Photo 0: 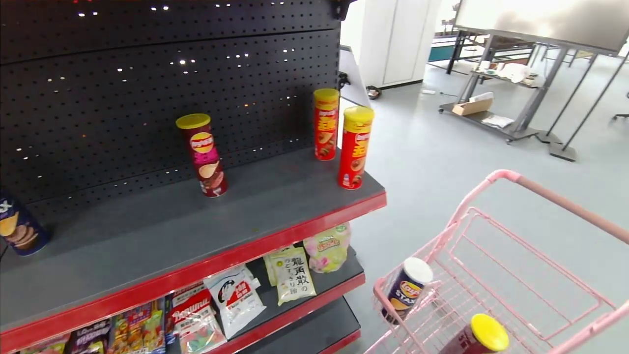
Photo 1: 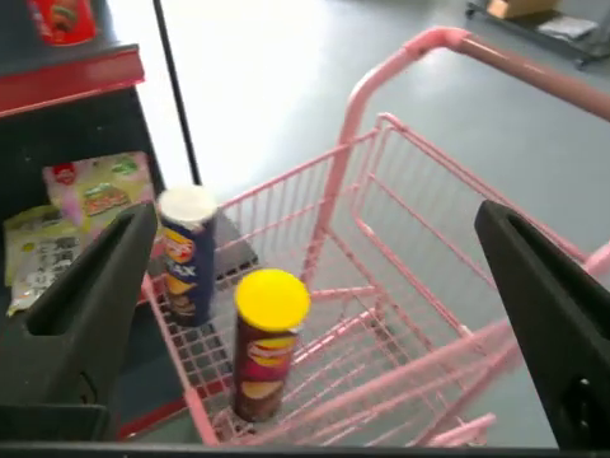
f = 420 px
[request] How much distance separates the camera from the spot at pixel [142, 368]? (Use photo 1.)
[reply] Approximately 1045 mm.
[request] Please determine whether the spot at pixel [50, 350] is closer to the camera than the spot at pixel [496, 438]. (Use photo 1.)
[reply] Yes.
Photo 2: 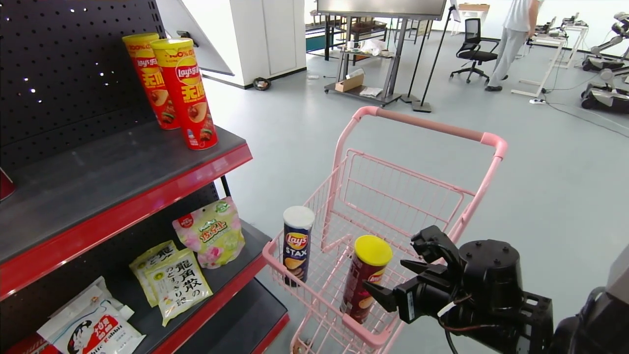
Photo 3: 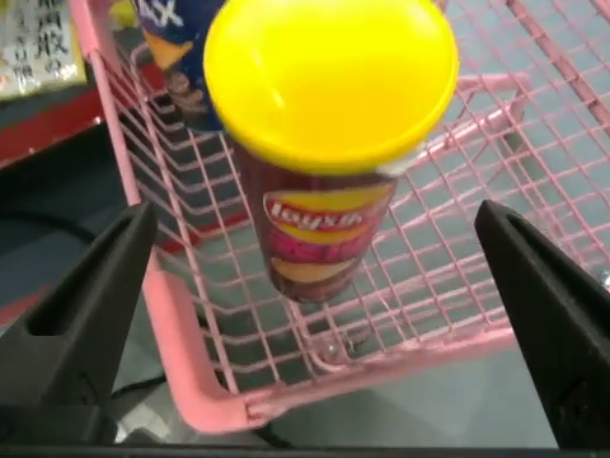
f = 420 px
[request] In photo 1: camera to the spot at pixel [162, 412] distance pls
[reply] Approximately 1014 mm.
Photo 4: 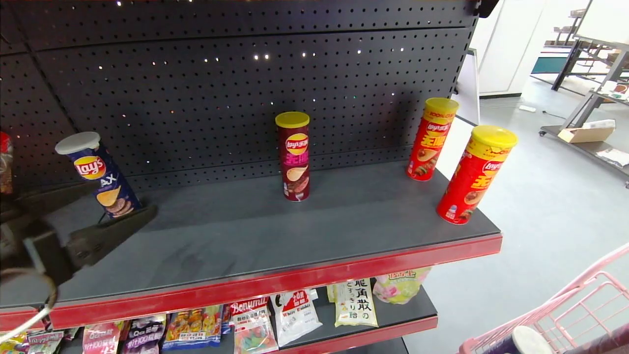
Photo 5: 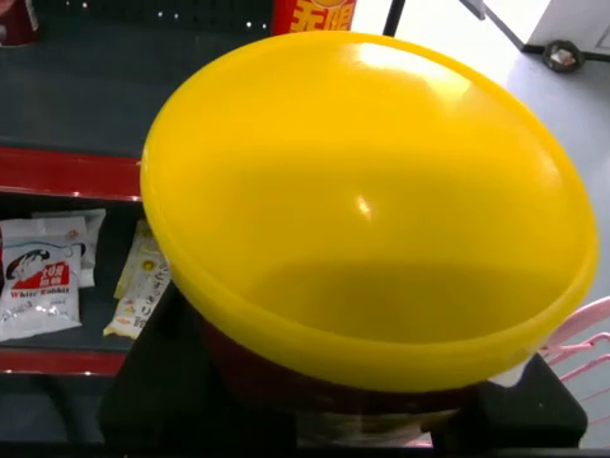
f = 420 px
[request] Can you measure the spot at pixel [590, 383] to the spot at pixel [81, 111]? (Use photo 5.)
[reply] Approximately 1599 mm.
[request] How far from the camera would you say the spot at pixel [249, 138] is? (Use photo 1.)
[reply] Approximately 2065 mm.
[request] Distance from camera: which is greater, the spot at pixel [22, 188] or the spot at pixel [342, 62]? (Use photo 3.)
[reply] The spot at pixel [22, 188].
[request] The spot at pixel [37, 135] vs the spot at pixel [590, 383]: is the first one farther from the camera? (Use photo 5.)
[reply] No.
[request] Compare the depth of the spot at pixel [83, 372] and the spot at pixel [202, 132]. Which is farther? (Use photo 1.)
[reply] The spot at pixel [202, 132].
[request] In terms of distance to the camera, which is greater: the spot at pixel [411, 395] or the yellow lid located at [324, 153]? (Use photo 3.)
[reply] The spot at pixel [411, 395].
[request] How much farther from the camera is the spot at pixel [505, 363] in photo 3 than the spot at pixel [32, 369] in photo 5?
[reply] 151 mm.
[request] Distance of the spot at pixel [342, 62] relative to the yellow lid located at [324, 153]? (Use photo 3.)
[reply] Approximately 24 mm.
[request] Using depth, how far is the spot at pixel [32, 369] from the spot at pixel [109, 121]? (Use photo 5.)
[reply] Approximately 503 mm.
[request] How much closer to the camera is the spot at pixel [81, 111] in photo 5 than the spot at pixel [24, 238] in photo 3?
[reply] 511 mm.
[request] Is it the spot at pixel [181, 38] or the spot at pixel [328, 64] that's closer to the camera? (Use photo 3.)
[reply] The spot at pixel [328, 64].
